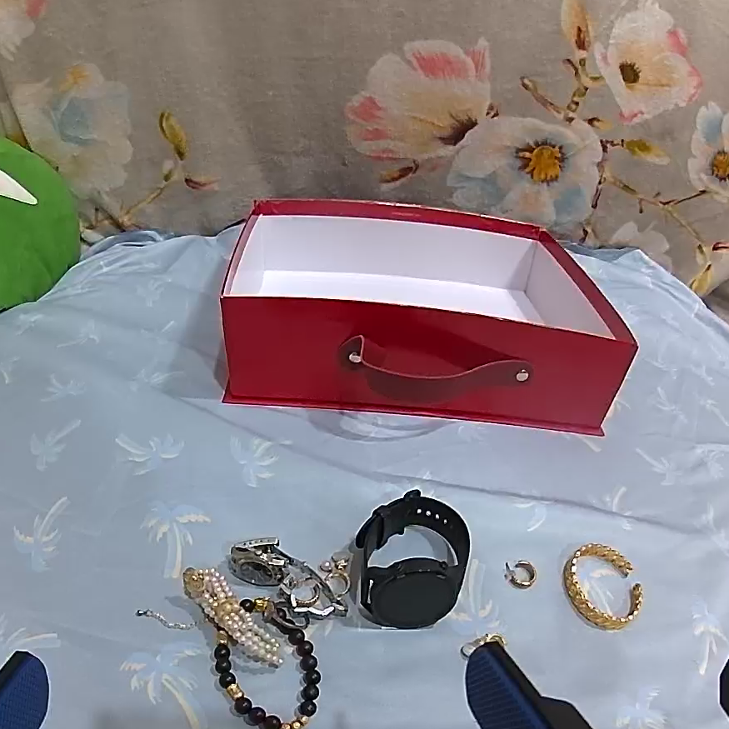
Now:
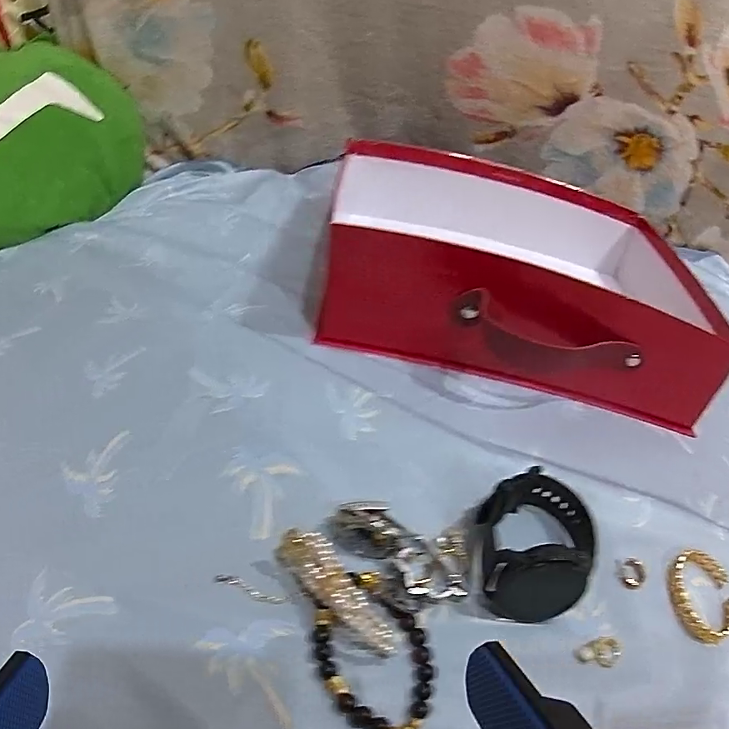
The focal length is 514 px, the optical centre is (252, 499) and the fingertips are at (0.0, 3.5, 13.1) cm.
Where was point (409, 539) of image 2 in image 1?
[297, 566]
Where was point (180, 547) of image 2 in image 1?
[108, 590]
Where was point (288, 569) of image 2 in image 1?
[194, 600]
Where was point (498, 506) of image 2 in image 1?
[376, 530]
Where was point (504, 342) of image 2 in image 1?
[386, 381]
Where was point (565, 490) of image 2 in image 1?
[444, 507]
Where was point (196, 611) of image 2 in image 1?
[123, 640]
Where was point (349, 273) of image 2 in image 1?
[242, 338]
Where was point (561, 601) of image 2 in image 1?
[437, 607]
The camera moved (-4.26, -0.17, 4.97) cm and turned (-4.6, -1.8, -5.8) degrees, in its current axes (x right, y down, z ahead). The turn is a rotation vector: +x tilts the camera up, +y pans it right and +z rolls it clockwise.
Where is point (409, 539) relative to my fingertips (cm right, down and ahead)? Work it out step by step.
Match in image 1: (297, 566)
Lens distortion: small
Corrected for the turn = (297, 566) rotated by (4.6, 1.8, 5.8) degrees = (308, 530)
Shift in x = 308 − 409 = -101 px
Pixels from centre = 308 − 252 = 56 px
Depth = (focal length × move right − pixels from centre × move ahead) / shift = (514 × (-4.26) − 56 × 4.97) / (-101) = (-2189.64 − 278.32) / (-101) = -2467.96 / (-101) = 24.4 cm
Right of the camera ≈ 7.8 cm
Down from the camera ≈ 1.9 cm
Offset = (right, down, depth) − fingertips = (7.8, 1.9, 24.4) − (0.0, 3.5, 13.1) = (7.8, -1.6, 11.3) cm
Between the fingers? no
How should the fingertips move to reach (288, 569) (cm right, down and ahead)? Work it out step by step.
Match in image 1: (194, 600)
Lens distortion: small
Corrected for the turn = (194, 600) rotated by (4.6, 1.8, 5.8) degrees = (203, 552)
Shift in x = 203 − 288 = -85 px
Pixels from centre = 203 − 252 = -49 px
Depth = (focal length × move right − pixels from centre × move ahead) / shift = (514 × (-4.26) − (-49) × 4.97) / (-85) = (-2189.64 − (-243.53)) / (-85) = -1946.11 / (-85) = 22.9 cm
Right of the camera = (x − centre x) × depth / focal length = (288 − 252) × 22.9 / 514 = 1.6 cm
Down from the camera = (y − centre y) × depth / focal length = (569 − 499) × 22.9 / 514 = 3.1 cm
Offset = (right, down, depth) − fingertips = (1.6, 3.1, 22.9) − (0.0, 3.5, 13.1) = (1.6, -0.4, 9.8) cm
Between the fingers? no
